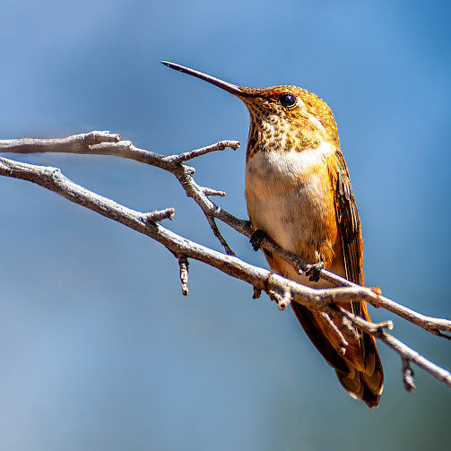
Say how far pixel 277,119 is from the hummingbird at 306,214. Answer: 0.8 inches
What's the z-distance of the hummingbird from the camera? Answer: 6.5 inches
the camera and pixel 277,119 more than 4 inches apart? Yes or no? Answer: yes
depth from camera for pixel 322,244 Answer: 6.6 inches
Is it more than 10 inches from the camera to pixel 264,119? Yes or no? Answer: no
please estimate depth for pixel 332,252 Answer: 6.7 inches
